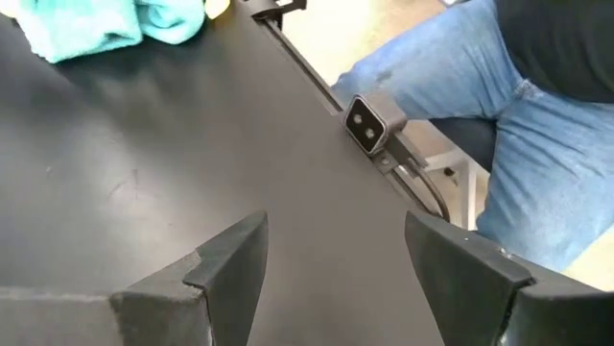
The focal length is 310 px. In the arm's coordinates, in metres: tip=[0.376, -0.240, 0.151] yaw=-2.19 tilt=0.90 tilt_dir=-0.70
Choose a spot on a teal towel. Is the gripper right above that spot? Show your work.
Teal towel: at (73, 28)
Going straight down, the gripper lands at: (304, 300)
Gap right in the picture: about -0.228 m
Gap up in the picture: about 0.233 m
Picture right, in the arm's axes = (cos(yaw), sin(yaw)) = (cos(-2.19), sin(-2.19)) = (-0.580, -0.814)
Picture up, in the arm's axes = (-sin(yaw), cos(yaw)) = (0.814, -0.580)
Move = gap right * picture right + gap up * picture up = -0.228 * (-0.580, -0.814) + 0.233 * (0.814, -0.580) = (0.322, 0.050) m
Target = tip + move = (0.376, -0.240) + (0.322, 0.050) = (0.698, -0.190) m
Length of the move = sqrt(0.322^2 + 0.050^2) = 0.326 m
Lined up (within 0.02 m)? 0.326 >= 0.02, so no
